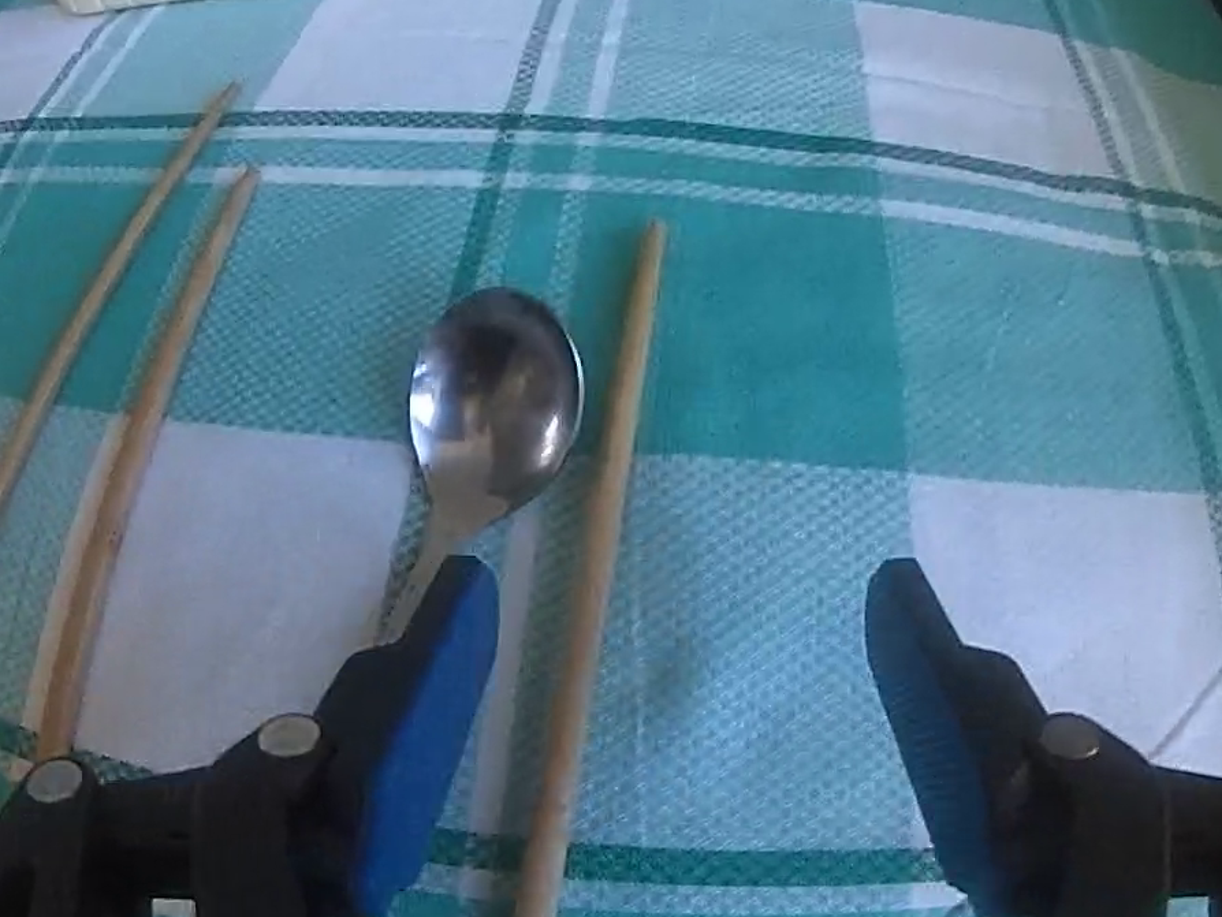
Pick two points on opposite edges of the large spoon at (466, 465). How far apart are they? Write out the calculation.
Real size ≈ 2.8 cm
Edge pixels: (413, 458), (556, 477)
Apparent size = √((556 - 413)² + (477 - 458)²) = 144 px
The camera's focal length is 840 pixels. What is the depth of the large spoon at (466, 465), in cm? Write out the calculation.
Depth = focal length · real size / apparent size = 840 · 2.8 / 144 = 16.3 cm
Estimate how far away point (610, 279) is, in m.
0.191
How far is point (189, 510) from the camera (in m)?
0.153
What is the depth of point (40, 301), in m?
0.176
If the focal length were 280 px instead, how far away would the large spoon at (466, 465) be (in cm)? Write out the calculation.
Depth = focal length · real size / apparent size = 280 · 2.8 / 144 = 5.4 cm
